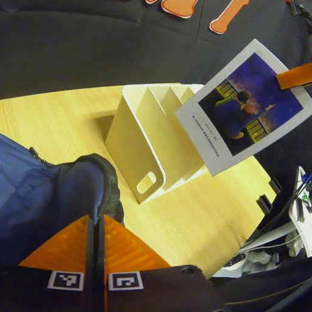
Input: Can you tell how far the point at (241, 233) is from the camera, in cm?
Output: 58.2 centimeters.
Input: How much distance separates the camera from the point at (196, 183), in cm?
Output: 60.6 centimeters.
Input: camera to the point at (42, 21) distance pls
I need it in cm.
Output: 27.6 centimeters.
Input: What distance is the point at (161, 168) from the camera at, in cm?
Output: 39.4 centimeters.
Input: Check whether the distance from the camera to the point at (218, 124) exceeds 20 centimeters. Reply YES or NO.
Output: YES.
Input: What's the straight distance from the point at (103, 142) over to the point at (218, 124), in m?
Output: 0.331 meters.
